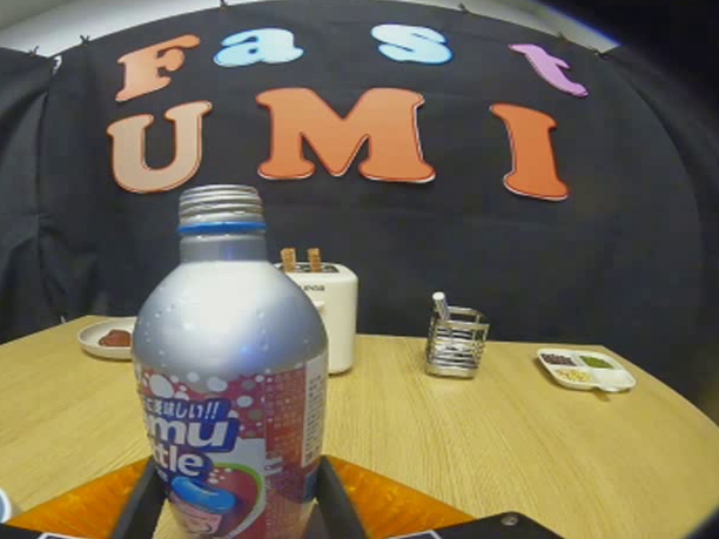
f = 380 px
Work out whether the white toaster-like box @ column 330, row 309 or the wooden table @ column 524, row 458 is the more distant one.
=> Looks like the white toaster-like box.
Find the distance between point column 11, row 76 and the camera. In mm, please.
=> 487 millimeters or so.
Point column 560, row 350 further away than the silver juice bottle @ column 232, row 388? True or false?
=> True
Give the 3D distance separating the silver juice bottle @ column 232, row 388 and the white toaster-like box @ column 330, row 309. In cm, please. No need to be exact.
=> It comes to 42 centimeters.
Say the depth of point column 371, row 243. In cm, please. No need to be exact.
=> It's about 79 centimeters away.
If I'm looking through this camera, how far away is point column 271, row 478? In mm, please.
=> The depth is 102 millimeters.
